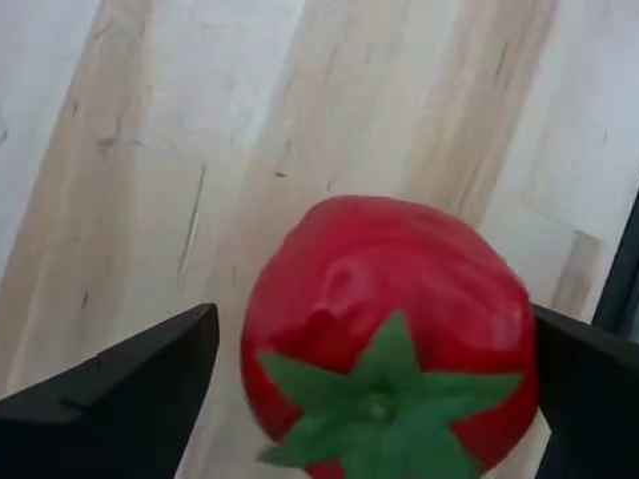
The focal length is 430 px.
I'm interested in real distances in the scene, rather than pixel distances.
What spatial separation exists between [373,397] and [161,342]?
4.0 cm

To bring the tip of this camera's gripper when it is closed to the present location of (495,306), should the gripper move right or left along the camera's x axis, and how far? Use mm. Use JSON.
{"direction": "right", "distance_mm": 20}

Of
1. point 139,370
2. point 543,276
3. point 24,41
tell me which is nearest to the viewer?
point 139,370

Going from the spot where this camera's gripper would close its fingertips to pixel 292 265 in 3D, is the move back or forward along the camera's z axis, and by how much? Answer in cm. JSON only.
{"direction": "back", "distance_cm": 2.4}

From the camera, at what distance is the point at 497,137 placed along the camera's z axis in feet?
0.461

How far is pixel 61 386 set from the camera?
0.064 meters

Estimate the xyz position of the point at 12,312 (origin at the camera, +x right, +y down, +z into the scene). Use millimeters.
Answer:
(-76, 18, 107)

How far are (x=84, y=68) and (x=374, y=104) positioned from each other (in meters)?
0.076

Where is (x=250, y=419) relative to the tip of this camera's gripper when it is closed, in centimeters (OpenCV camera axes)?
(-3.3, 3.4, 2.0)

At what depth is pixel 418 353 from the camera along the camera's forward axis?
0.074 metres

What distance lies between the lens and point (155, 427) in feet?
0.250

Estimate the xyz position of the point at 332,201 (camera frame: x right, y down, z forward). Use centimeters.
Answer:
(0.3, -1.0, 11.7)

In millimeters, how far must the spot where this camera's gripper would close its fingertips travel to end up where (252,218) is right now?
42

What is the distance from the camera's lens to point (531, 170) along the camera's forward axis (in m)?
0.146

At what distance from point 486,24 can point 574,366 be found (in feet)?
0.348

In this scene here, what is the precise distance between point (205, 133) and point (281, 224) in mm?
32

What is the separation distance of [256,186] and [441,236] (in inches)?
2.22

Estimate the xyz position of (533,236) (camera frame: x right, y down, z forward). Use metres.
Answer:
(0.075, -0.001, 0.150)

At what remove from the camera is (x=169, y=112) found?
11.2 cm

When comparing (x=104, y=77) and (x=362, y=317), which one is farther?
(x=104, y=77)

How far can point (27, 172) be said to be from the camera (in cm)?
10.4

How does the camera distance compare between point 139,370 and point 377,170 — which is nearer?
point 139,370

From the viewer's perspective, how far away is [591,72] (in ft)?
0.486

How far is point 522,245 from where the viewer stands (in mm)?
149

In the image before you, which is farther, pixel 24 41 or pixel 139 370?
pixel 24 41

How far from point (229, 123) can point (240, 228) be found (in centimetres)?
2.8

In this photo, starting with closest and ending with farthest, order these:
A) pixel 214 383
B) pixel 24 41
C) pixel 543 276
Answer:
pixel 24 41 < pixel 214 383 < pixel 543 276
